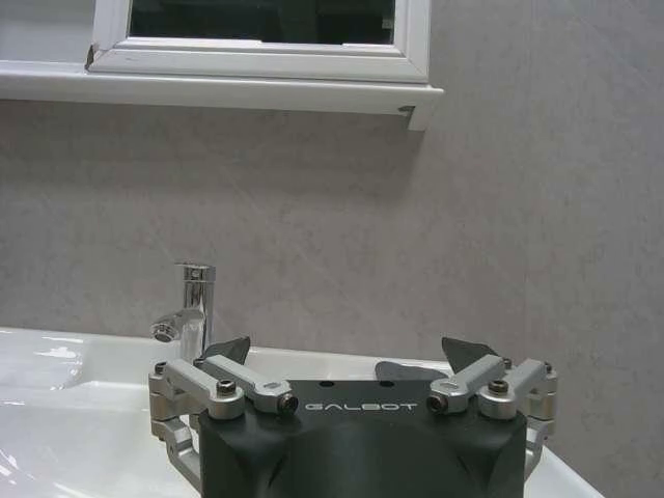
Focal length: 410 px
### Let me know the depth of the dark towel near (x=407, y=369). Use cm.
57.2 cm

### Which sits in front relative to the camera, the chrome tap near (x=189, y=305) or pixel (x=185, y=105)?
The chrome tap near (x=189, y=305)

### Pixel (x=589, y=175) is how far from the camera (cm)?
62.9 cm

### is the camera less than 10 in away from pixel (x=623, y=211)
No

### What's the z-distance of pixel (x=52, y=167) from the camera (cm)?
69.0 cm

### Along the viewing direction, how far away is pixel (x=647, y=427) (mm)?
600 mm

